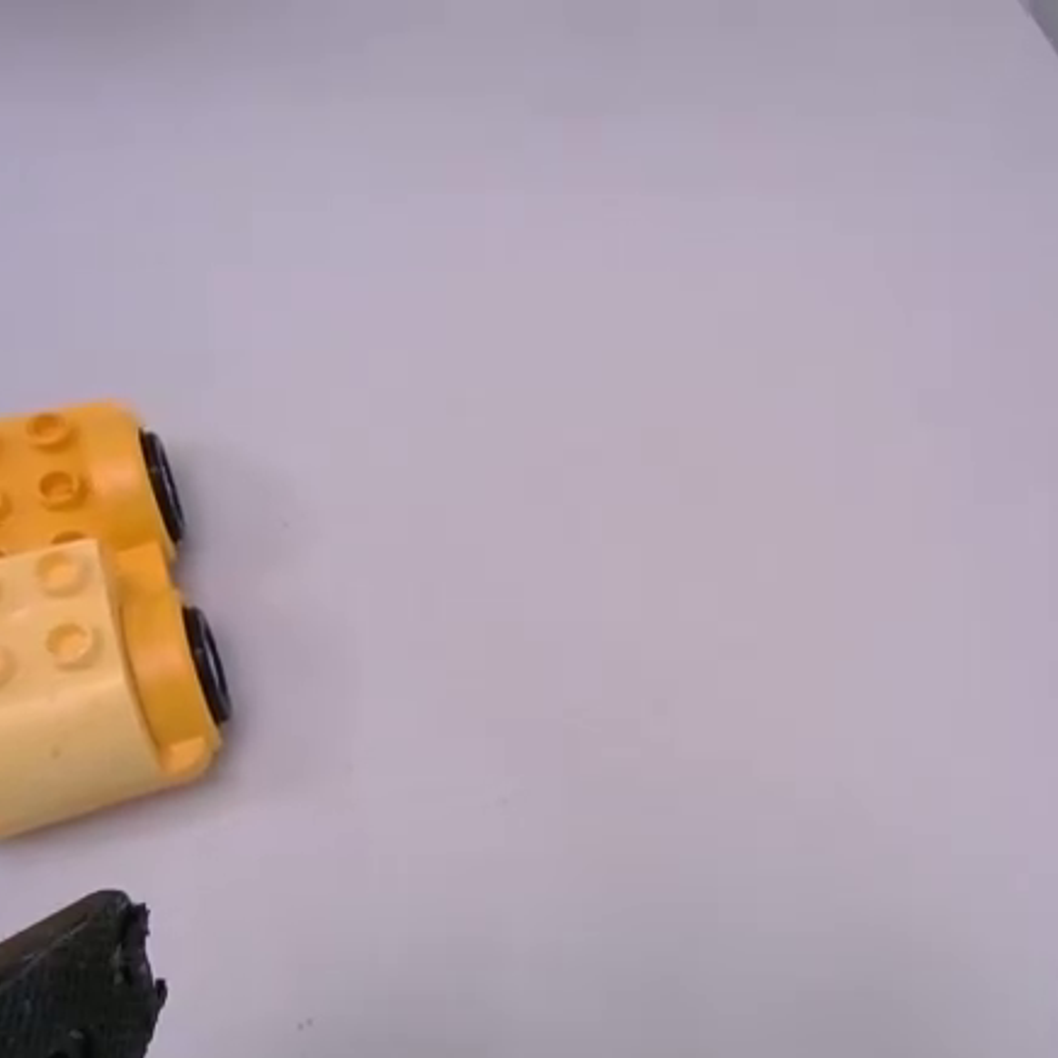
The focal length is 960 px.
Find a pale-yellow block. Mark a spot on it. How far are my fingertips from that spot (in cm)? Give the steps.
Where the fingertips would meet: pixel (611, 942), depth: about 9.5 cm
Pale-yellow block: pixel (44, 721), depth: about 17.7 cm
Ahead = object depth - fingertip depth = 17.7 - 9.5 = 8.2 cm
Right of the fingertips: about -10.6 cm
Down from the fingertips: about -1.1 cm
Distance = sqrt(ahead^2 + right^2 + down^2) = sqrt(8.2^2 + (-10.6)^2 + (-1.1)^2) = 13.4 cm
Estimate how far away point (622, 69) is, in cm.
34.3
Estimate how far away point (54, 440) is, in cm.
21.3
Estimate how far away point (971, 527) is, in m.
0.284
